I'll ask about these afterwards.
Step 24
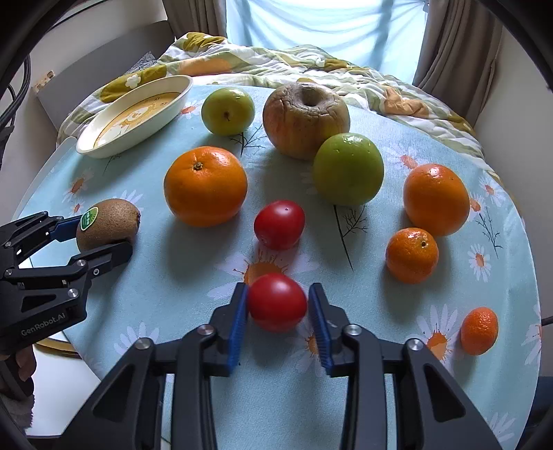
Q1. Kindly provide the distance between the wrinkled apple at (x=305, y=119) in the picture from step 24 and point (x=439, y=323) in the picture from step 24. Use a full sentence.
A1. The wrinkled apple at (x=305, y=119) in the picture from step 24 and point (x=439, y=323) in the picture from step 24 sit about 0.177m from each other.

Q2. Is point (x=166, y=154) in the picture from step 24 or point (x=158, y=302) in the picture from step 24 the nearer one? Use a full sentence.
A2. Of point (x=166, y=154) in the picture from step 24 and point (x=158, y=302) in the picture from step 24, the one in front from the camera's view is point (x=158, y=302) in the picture from step 24.

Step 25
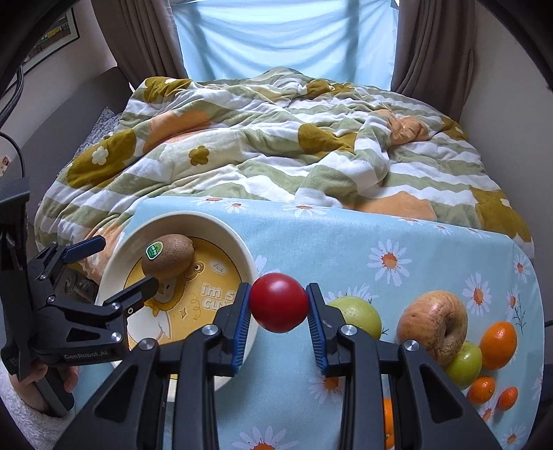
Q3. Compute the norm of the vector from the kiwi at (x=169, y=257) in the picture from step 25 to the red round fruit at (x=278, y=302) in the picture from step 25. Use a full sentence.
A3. The vector from the kiwi at (x=169, y=257) in the picture from step 25 to the red round fruit at (x=278, y=302) in the picture from step 25 has a length of 0.144m.

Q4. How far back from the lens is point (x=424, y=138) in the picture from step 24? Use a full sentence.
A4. The distance from the camera to point (x=424, y=138) in the picture from step 24 is 0.213m.

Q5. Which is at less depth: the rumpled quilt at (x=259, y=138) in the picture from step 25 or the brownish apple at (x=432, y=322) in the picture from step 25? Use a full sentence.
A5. In the comparison between the rumpled quilt at (x=259, y=138) in the picture from step 25 and the brownish apple at (x=432, y=322) in the picture from step 25, the closer to the camera is the brownish apple.

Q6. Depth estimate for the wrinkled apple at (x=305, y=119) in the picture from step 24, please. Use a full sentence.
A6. The range from the camera to the wrinkled apple at (x=305, y=119) in the picture from step 24 is 0.133m.

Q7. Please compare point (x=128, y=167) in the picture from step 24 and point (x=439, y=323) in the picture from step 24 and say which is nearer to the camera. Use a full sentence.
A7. Of point (x=128, y=167) in the picture from step 24 and point (x=439, y=323) in the picture from step 24, the one in front from the camera's view is point (x=439, y=323) in the picture from step 24.

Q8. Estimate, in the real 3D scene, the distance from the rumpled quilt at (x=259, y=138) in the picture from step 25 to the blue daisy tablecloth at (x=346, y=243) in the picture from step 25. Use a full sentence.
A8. The distance separating the rumpled quilt at (x=259, y=138) in the picture from step 25 and the blue daisy tablecloth at (x=346, y=243) in the picture from step 25 is roughly 0.472m.

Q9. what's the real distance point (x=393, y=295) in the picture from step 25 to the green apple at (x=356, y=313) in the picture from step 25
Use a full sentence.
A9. The actual distance between point (x=393, y=295) in the picture from step 25 and the green apple at (x=356, y=313) in the picture from step 25 is close to 0.078m.

